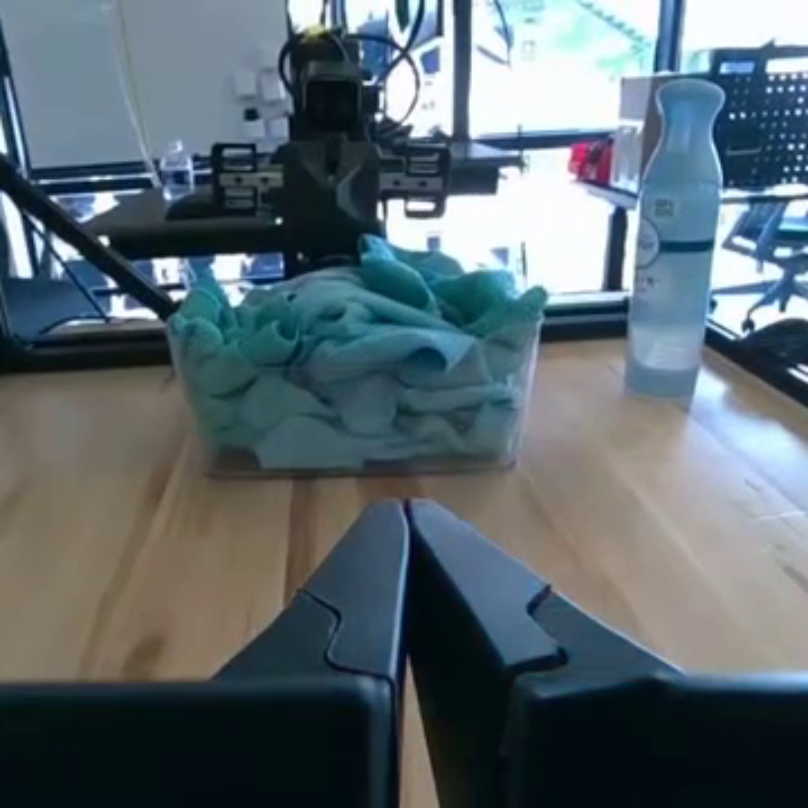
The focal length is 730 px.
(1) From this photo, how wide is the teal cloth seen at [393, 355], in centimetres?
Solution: 13.6
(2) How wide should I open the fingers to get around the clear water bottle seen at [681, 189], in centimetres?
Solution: 5.5
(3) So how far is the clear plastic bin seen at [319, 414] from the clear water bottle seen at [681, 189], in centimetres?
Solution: 32.0
